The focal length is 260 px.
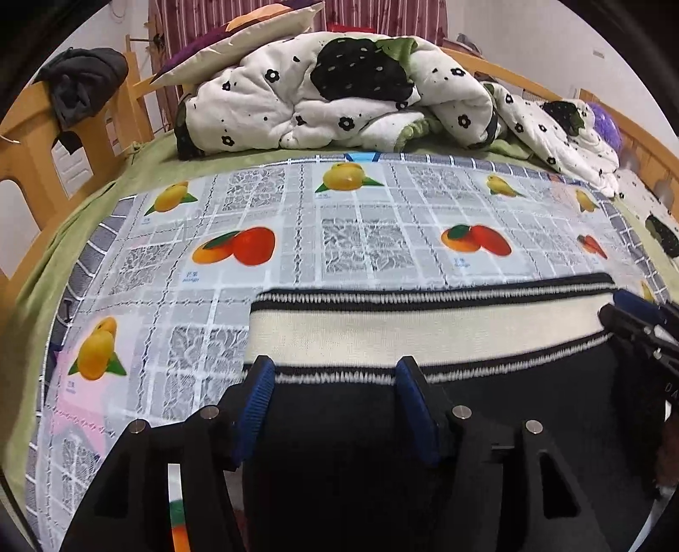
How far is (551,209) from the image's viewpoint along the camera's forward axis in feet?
0.977

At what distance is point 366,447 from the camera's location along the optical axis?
0.100 m

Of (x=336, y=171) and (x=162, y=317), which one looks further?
(x=336, y=171)

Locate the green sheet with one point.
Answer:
(85,204)

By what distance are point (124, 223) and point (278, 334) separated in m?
0.340

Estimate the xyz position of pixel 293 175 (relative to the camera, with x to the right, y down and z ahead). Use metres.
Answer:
(-0.057, -0.160, 0.321)

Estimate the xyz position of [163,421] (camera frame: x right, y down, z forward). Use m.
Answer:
(-0.117, 0.086, 0.134)

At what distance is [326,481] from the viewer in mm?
91

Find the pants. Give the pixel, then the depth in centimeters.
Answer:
[382,424], 10.5 centimeters

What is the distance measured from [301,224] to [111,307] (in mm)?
220

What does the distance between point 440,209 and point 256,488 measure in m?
0.306

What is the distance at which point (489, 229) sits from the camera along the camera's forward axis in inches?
9.99

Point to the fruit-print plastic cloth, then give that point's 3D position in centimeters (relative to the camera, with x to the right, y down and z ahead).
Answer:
[361, 237], at (2.4, -5.4, 24.2)

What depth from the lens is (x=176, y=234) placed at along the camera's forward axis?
0.844 ft

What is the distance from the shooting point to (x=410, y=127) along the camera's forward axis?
355 mm

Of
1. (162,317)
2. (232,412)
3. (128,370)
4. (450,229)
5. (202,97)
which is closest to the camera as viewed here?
(232,412)

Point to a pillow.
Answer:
[238,38]

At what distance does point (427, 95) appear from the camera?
0.334m

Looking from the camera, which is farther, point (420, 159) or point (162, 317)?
point (420, 159)

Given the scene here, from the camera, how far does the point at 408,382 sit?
9.0cm

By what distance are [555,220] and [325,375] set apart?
1.316ft

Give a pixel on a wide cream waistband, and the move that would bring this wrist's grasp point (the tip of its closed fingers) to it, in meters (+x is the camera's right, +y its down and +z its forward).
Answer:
[424, 327], offset (0.044, -0.019, -0.008)
